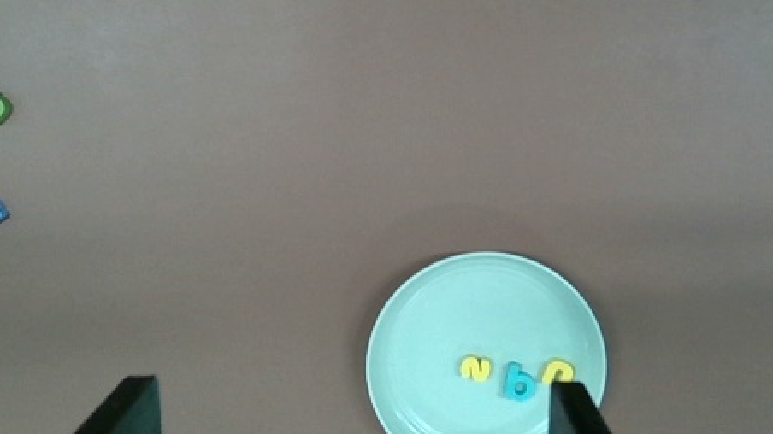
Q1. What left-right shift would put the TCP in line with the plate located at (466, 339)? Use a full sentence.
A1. The left/right gap between the gripper fingers and the plate located at (466, 339) measures 67 mm right.

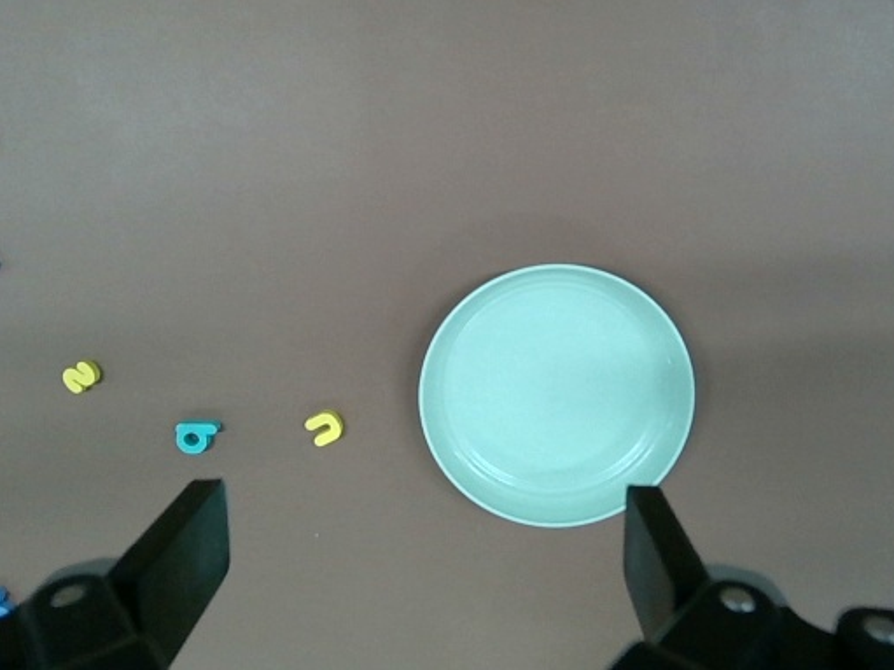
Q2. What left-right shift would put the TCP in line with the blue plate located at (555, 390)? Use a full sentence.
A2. The left/right gap between the gripper fingers and the blue plate measures 73 mm right.

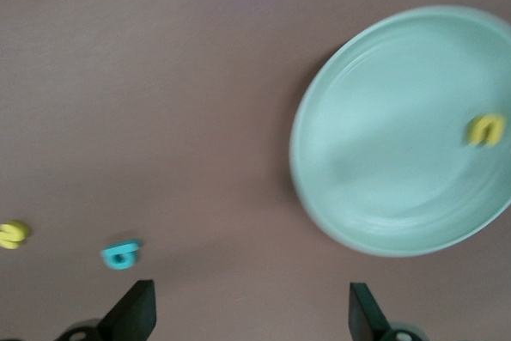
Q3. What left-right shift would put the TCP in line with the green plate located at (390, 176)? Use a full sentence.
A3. The left/right gap between the gripper fingers and the green plate measures 110 mm right.

